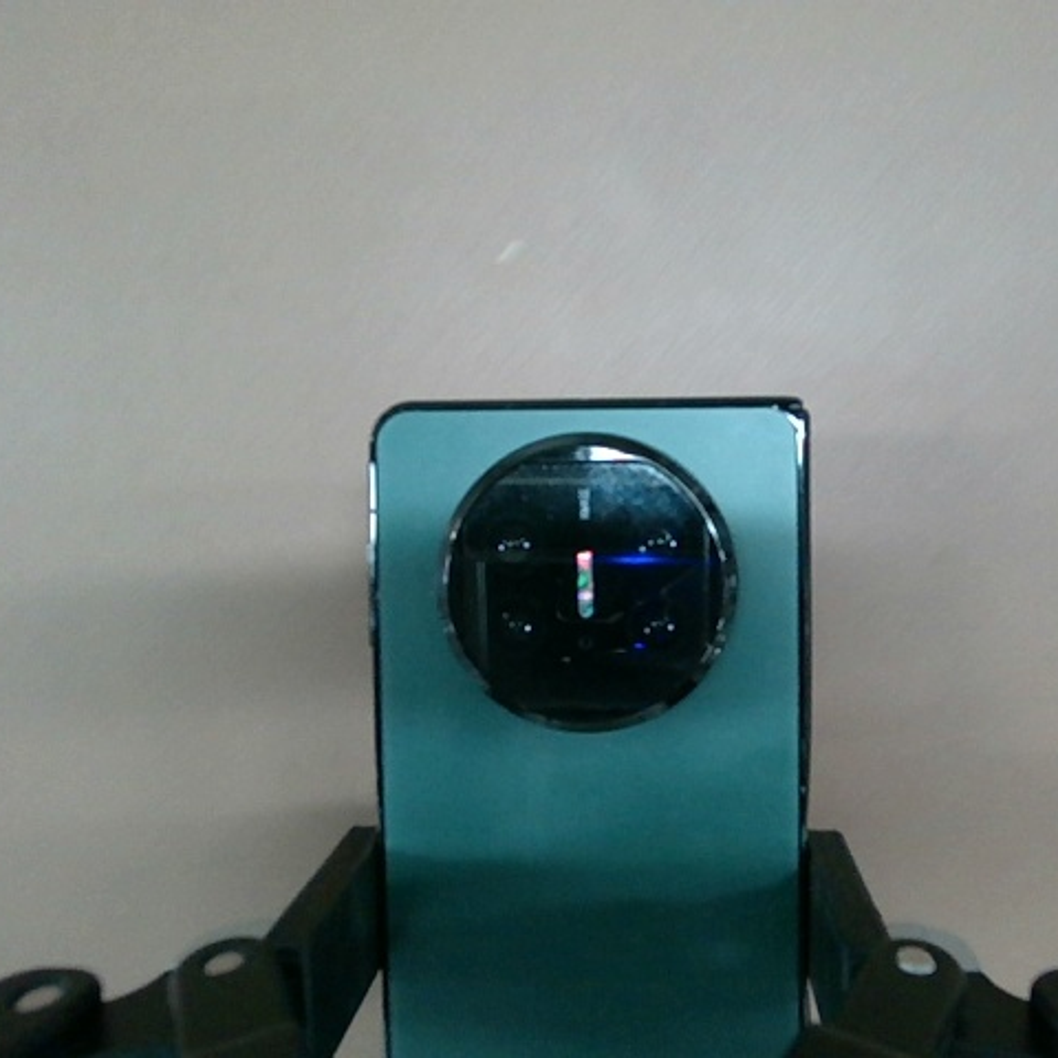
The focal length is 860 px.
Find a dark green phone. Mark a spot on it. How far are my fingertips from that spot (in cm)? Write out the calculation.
Where the fingertips would meet: at (594, 861), depth ~ 16.4 cm
Dark green phone: at (589, 567), depth ~ 12.9 cm
Ahead = object depth - fingertip depth = 12.9 - 16.4 = -3.5 cm
Right of the fingertips ~ 0.2 cm
Down from the fingertips ~ -5.8 cm
Straight-line distance = sqrt(ahead**2 + right**2 + down**2) = sqrt((-3.5)**2 + 0.2**2 + (-5.8)**2) = 6.8 cm
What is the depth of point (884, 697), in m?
0.203
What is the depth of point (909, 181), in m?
0.192
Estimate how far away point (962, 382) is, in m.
0.197
